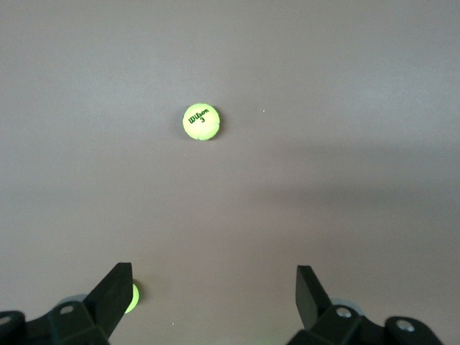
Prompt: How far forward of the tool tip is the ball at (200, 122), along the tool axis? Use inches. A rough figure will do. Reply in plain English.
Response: Along the tool axis, the ball at (200, 122) sits beyond the tool tip by 14in.

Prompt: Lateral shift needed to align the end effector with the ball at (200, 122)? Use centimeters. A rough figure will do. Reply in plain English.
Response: The lateral move that lines the hand up with the ball at (200, 122) is 5cm left.

